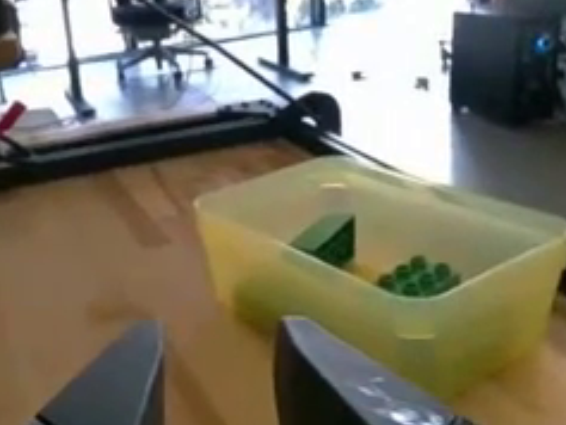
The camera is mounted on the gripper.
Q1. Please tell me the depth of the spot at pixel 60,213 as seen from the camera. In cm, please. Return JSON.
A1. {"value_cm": 65.4}

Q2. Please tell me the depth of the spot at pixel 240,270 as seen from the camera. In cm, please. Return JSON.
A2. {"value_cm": 45.4}

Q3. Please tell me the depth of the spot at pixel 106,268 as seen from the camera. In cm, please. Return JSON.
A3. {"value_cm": 54.6}

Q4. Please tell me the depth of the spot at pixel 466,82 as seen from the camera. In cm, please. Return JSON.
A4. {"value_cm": 387.7}

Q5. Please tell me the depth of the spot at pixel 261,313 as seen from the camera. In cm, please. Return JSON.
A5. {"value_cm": 45.2}

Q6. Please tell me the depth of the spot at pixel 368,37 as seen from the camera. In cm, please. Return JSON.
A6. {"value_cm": 473.4}

